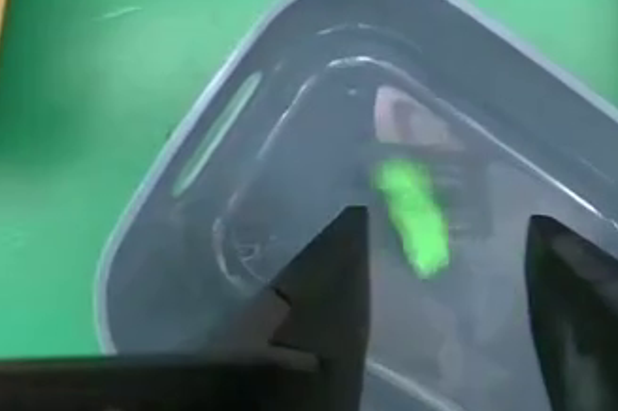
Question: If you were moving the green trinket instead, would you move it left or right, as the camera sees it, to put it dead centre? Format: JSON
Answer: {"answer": "left"}

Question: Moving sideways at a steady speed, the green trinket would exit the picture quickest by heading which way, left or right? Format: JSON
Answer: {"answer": "right"}

